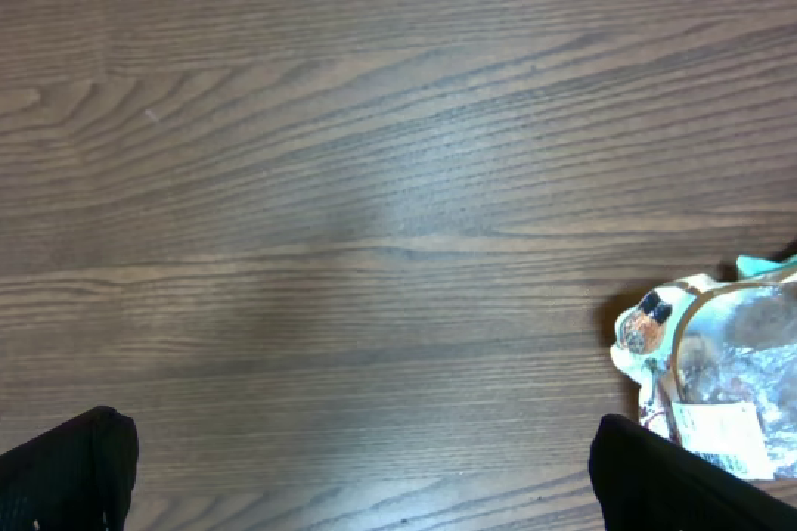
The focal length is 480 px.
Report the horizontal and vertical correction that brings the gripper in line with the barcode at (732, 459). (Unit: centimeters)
Move 22.0 cm right and 15.2 cm down.
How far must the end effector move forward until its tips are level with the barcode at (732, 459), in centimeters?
It's 13.0 cm.
